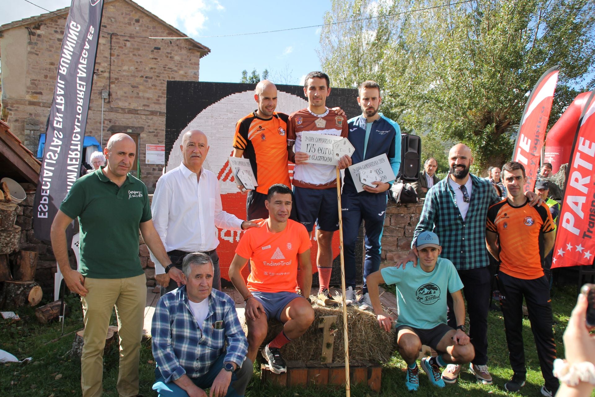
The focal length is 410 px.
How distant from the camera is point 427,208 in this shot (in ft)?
12.1

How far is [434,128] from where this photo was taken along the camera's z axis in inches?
761

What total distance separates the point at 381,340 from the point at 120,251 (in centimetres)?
230

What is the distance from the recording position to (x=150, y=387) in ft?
11.0

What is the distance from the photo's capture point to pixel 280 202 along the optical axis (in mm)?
3354

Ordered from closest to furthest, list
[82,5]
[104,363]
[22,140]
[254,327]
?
[254,327] < [104,363] < [82,5] < [22,140]

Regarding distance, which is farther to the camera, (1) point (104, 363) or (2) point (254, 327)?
(1) point (104, 363)

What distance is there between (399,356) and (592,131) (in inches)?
135

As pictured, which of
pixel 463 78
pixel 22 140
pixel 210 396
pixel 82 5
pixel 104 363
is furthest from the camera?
pixel 463 78

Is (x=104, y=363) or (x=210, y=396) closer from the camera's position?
(x=210, y=396)

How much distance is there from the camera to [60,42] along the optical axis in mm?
14914

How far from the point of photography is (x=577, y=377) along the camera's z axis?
1174mm

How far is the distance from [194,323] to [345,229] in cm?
166

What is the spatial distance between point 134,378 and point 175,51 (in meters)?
15.0

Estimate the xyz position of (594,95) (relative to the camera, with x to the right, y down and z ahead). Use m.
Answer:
(3.50, -1.21, 4.86)

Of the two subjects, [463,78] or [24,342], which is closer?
[24,342]

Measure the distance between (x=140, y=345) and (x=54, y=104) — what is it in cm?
323

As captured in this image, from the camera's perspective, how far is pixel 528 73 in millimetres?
16172

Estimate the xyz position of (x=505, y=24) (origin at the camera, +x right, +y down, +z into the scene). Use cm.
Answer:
(825, -687, 1628)

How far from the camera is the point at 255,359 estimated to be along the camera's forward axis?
11.7 ft

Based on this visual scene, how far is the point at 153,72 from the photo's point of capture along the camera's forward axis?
15.6 meters

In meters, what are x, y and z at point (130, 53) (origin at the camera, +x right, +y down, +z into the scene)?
(-6.23, -5.39, 15.35)

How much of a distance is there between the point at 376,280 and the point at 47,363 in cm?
307
